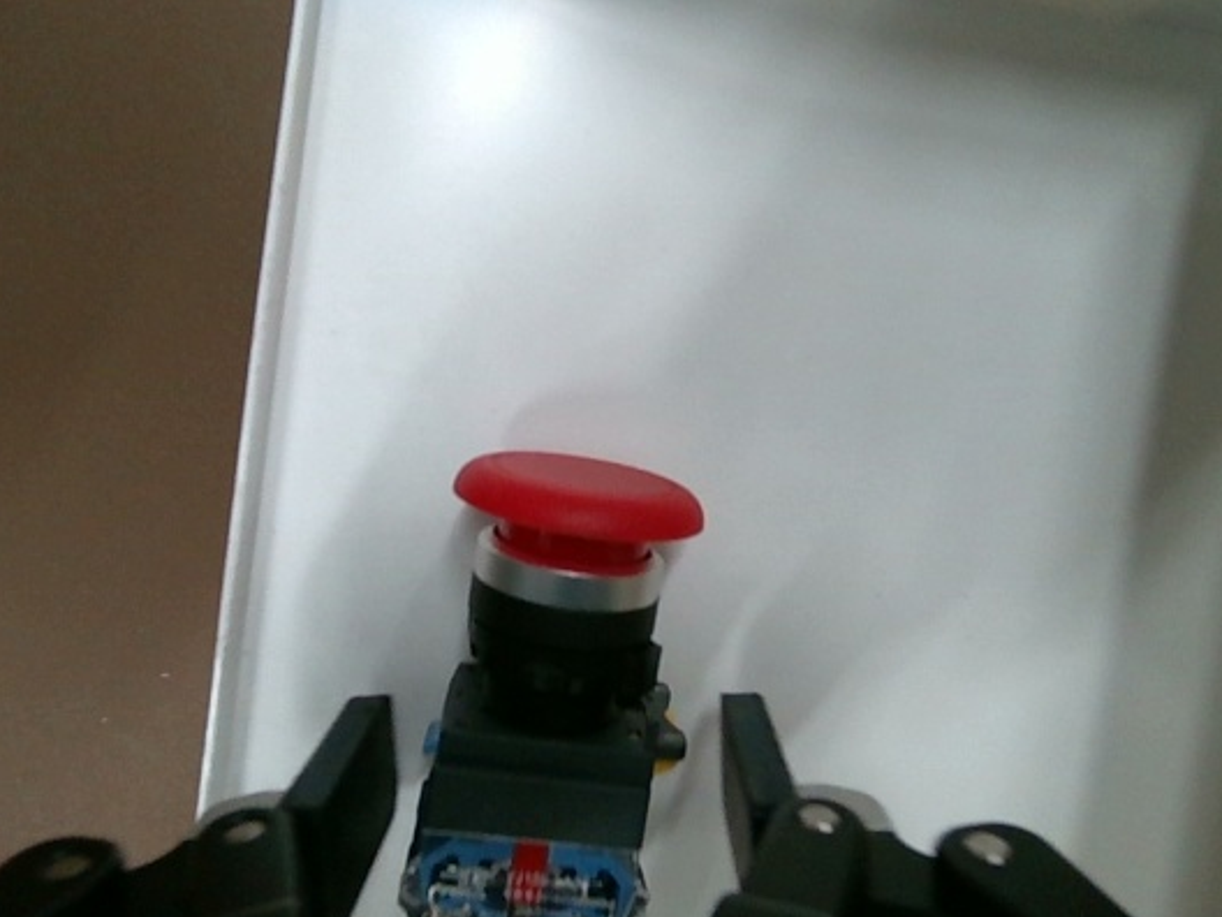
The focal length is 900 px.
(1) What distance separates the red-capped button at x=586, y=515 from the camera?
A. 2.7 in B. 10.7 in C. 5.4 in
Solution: C.
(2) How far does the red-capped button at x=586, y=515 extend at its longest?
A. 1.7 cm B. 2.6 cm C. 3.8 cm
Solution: C.
